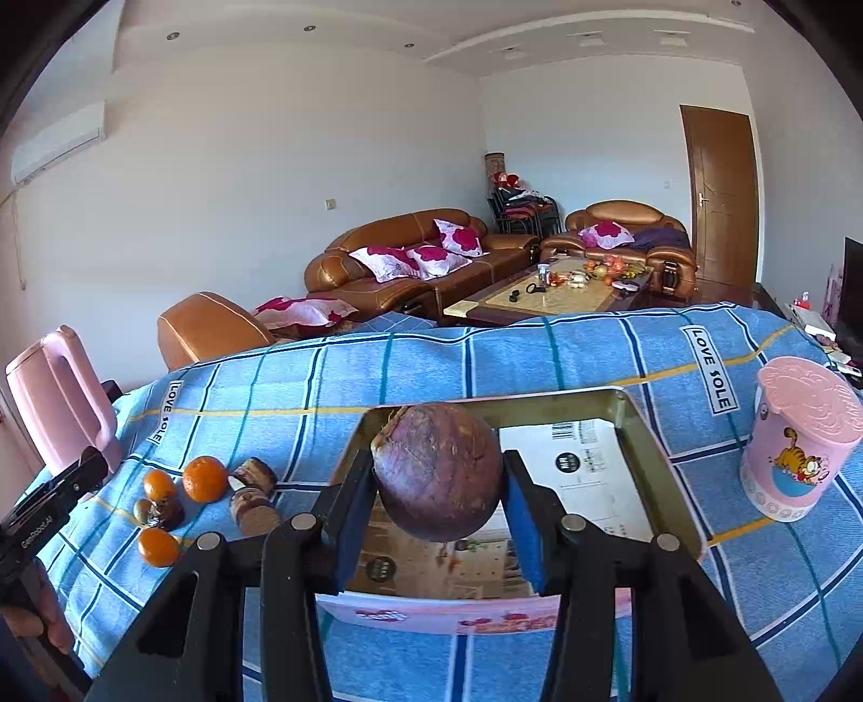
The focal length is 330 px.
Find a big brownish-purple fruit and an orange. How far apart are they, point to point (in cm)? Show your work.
Big brownish-purple fruit: at (438, 468), depth ≈ 9.6 cm
Orange: at (205, 476), depth ≈ 22.7 cm
Offset across the image ≈ 21.0 cm
Depth offset = 22.7 − 9.6 = 13.1 cm
Total distance = √(offset across the image² + depth offset²) = √(21.0² + 13.1²) = 24.8 cm
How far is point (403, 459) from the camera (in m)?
0.099
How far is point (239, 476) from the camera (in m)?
0.221
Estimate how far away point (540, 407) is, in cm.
23.8
